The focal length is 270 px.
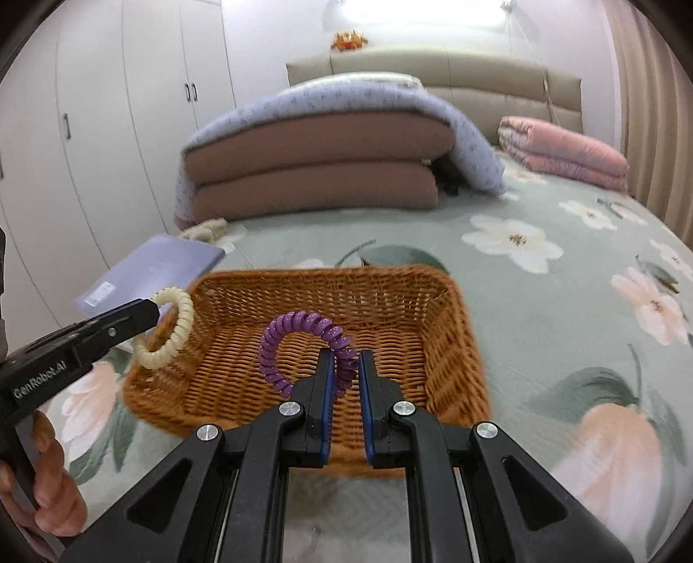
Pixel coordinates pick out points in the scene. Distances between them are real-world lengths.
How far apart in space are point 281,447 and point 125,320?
125 millimetres

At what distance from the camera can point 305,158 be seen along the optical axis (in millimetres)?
523

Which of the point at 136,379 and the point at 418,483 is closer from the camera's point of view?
the point at 418,483

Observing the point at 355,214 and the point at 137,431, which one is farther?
the point at 355,214

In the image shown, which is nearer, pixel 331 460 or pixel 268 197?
pixel 331 460

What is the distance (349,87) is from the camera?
445mm

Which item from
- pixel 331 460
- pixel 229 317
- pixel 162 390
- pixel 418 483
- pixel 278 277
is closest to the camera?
pixel 418 483

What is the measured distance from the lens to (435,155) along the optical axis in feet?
1.68

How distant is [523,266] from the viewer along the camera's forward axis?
1.119 ft

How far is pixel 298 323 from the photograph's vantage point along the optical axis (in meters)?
0.12

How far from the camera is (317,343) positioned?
10.31 inches

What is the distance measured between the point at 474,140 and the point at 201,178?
64.9cm

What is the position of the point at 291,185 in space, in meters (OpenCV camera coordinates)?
(-0.118, -0.208, 0.546)

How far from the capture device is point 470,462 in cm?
5.9

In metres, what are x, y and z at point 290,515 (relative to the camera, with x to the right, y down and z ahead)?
(-0.041, 0.170, 0.136)

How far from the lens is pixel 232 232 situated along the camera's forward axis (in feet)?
1.85

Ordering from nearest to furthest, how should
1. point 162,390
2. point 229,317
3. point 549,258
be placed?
1. point 162,390
2. point 229,317
3. point 549,258

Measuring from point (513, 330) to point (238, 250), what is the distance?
18.45 inches

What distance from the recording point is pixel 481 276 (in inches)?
13.21

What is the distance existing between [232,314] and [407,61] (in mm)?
1587

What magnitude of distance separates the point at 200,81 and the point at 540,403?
2034 millimetres

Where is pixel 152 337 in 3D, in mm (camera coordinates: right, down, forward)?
(-192, 54, 210)

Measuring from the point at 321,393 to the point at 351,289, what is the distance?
18.4 centimetres
